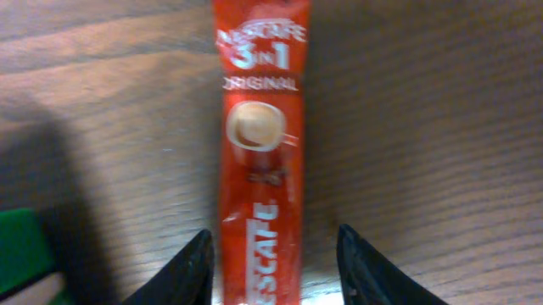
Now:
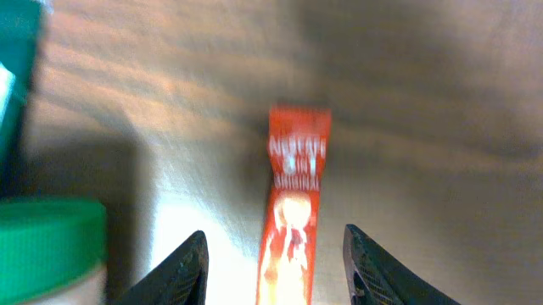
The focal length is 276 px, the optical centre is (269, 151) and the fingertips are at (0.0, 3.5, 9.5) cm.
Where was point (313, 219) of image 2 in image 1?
[291, 135]
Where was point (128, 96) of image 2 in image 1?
[27, 73]
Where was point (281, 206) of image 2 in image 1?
[238, 120]
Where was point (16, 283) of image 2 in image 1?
out of view
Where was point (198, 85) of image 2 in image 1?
[95, 22]
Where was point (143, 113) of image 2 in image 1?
[50, 86]
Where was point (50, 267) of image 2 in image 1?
out of view
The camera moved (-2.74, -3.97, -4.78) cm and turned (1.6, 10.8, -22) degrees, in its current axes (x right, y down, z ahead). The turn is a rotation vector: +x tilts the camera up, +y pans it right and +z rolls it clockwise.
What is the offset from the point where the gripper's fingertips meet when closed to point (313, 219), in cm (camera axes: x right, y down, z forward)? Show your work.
Same point in image 1: (291, 135)
Lens distortion: small
Corrected for the turn = (291, 135) rotated by (-1.6, -10.8, 22) degrees = (243, 142)
Disparity in y = 142 - 219 = -77 px
Pixels from centre = 142 - 151 = -9 px
Depth = (focal length · move down - pixels from centre · move ahead) / disparity = (276 · (-3.97) - (-9) · (-4.78)) / (-77) = (-1095.72 - 43.02) / (-77) = -1138.74 / (-77) = 14.8 cm
Right of the camera = (x - centre x) · depth / focal length = (313 - 269) · 14.8 / 276 = 2.4 cm
Down from the camera = (y - centre y) · depth / focal length = (219 - 151) · 14.8 / 276 = 3.6 cm
Offset = (right, down, depth) - fingertips = (2.4, 3.6, 14.8) - (0.0, 3.5, 9.5) = (2.4, 0.1, 5.3) cm
Is that point where the fingertips would close? no
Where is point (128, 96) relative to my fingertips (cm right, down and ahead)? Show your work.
Same point in image 1: (27, 73)
Lens distortion: small
Corrected for the turn = (27, 73) rotated by (-1.6, -10.8, 22) degrees = (-19, -45)
Disparity in x = -19 - 128 = -147 px
Pixels from centre = -19 - 269 = -288 px
Depth = (focal length · move right - pixels from centre · move ahead) / disparity = (276 · (-2.74) - (-288) · (-4.78)) / (-147) = (-756.24 - 1376.64) / (-147) = -2132.88 / (-147) = 14.5 cm
Right of the camera = (x - centre x) · depth / focal length = (128 - 269) · 14.5 / 276 = -7.4 cm
Down from the camera = (y - centre y) · depth / focal length = (96 - 151) · 14.5 / 276 = -2.9 cm
Offset = (right, down, depth) - fingertips = (-7.4, -2.9, 14.5) - (0.0, 3.5, 9.5) = (-7.4, -6.4, 5.0) cm
Is that point where the fingertips would close? no
